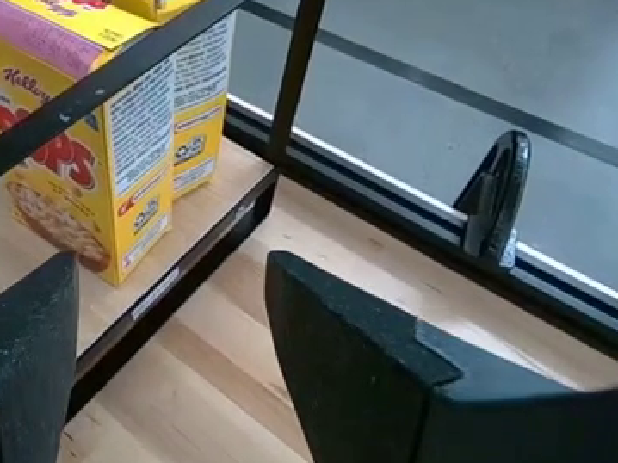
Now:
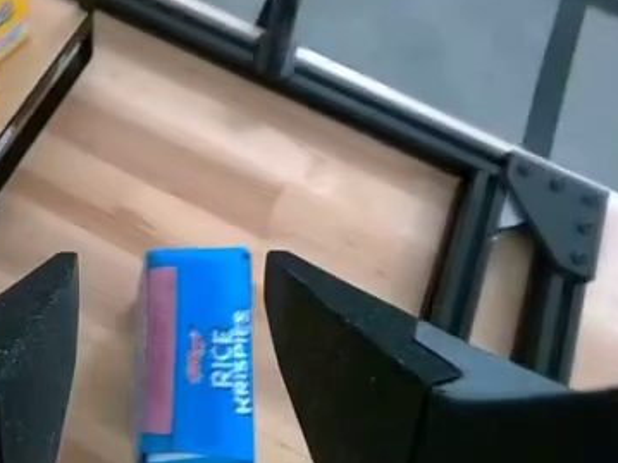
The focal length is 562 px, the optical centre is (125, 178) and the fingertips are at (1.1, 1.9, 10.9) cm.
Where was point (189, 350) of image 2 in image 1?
out of view
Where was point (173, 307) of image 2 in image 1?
out of view
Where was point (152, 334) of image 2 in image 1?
out of view
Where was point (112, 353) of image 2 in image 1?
out of view
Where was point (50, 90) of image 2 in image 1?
[221, 240]
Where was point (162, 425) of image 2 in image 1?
out of view
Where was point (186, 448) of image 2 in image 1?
out of view
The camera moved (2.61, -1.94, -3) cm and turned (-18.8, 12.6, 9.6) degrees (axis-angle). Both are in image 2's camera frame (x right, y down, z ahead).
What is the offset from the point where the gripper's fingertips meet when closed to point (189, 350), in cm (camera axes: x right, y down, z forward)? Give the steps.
Match in image 1: out of view, so can't triangulate
Depth by eye ≈ 18.7 cm
Right of the camera = (x − centre x) × depth / focal length = (189 − 125) × 18.7 / 562 = 2.1 cm
Down from the camera = (y − centre y) × depth / focal length = (350 − 178) × 18.7 / 562 = 5.7 cm
Offset = (right, down, depth) − fingertips = (2.1, 5.7, 18.7) − (1.1, 1.9, 10.9) = (1.0, 3.8, 7.8) cm
Would closing now pinch that exact spot? no
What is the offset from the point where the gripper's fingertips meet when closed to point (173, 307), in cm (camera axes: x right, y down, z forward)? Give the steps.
Match in image 1: out of view, so can't triangulate
Depth by eye ≈ 19.2 cm
Right of the camera = (x − centre x) × depth / focal length = (173 − 125) × 19.2 / 562 = 1.6 cm
Down from the camera = (y − centre y) × depth / focal length = (307 − 178) × 19.2 / 562 = 4.4 cm
Offset = (right, down, depth) − fingertips = (1.6, 4.4, 19.2) − (1.1, 1.9, 10.9) = (0.5, 2.5, 8.3) cm
Would closing now pinch that exact spot? no
